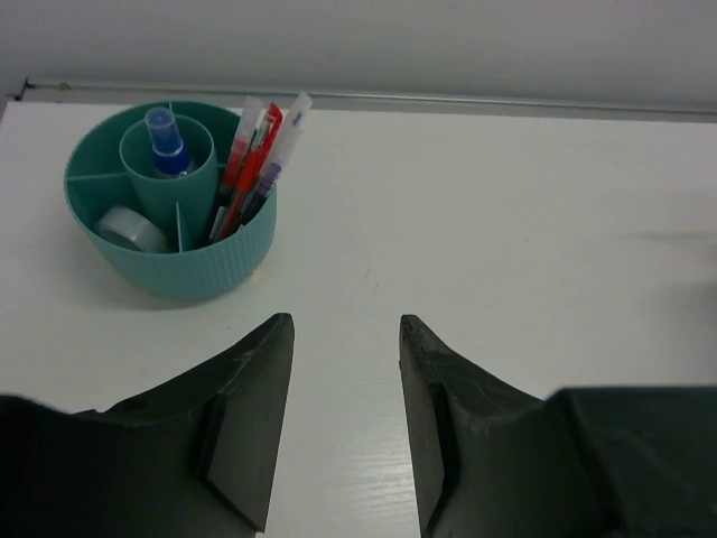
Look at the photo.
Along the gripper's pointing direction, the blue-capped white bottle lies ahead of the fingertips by 15cm.
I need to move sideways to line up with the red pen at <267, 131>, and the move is 6cm to the left.
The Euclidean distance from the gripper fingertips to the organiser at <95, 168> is 29cm.
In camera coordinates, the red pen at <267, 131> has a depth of 31cm.
